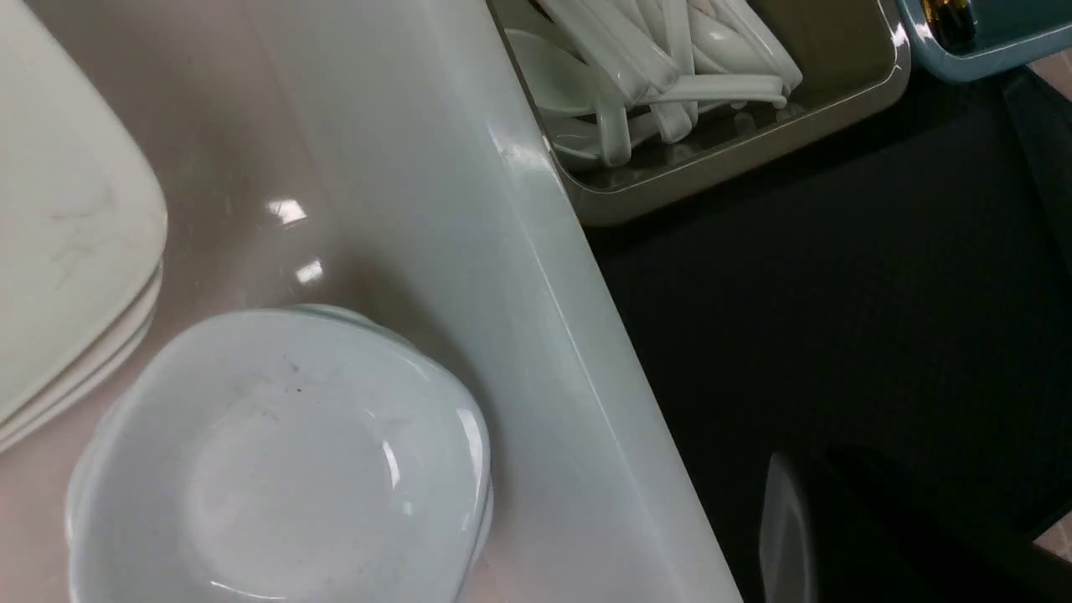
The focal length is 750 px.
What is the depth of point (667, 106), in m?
0.366
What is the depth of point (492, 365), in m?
0.271
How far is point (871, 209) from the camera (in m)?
0.475
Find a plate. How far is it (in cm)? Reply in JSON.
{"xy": [84, 224], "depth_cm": 26.6}
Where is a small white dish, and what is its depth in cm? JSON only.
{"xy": [285, 482], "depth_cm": 28.3}
